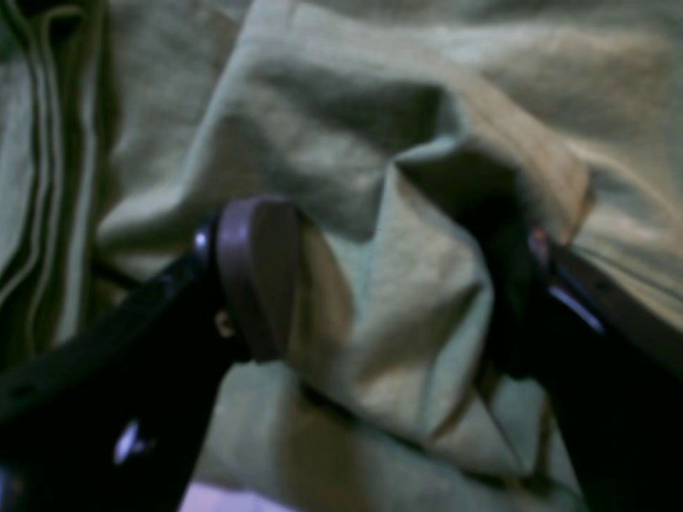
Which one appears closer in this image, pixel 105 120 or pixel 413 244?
pixel 413 244

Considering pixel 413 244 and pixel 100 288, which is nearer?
pixel 413 244

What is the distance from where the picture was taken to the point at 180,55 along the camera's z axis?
126mm

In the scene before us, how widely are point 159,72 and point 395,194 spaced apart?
3.38 inches

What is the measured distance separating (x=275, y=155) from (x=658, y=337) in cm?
9.7

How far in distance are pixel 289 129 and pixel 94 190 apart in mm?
66

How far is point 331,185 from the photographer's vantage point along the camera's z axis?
10.8cm

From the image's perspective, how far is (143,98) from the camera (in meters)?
0.129

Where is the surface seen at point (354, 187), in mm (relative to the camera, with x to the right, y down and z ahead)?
(4, -19, 107)

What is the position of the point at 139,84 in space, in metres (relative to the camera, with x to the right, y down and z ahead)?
(-0.063, -0.054, 0.130)

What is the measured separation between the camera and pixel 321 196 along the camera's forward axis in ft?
0.361

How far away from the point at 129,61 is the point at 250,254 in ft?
0.298

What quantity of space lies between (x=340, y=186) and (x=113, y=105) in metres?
0.080

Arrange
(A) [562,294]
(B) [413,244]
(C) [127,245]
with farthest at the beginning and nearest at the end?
1. (C) [127,245]
2. (B) [413,244]
3. (A) [562,294]

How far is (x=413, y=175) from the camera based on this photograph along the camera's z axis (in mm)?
102

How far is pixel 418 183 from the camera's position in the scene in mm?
103

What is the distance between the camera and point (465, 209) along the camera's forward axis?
0.343ft

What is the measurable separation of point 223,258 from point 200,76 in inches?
2.87

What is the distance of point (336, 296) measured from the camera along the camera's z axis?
10.4cm

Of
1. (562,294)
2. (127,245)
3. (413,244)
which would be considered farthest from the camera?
(127,245)

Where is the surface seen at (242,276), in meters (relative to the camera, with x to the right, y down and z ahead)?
(-0.020, 0.004, 0.083)

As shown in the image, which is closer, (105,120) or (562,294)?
(562,294)

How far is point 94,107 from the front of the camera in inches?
5.15
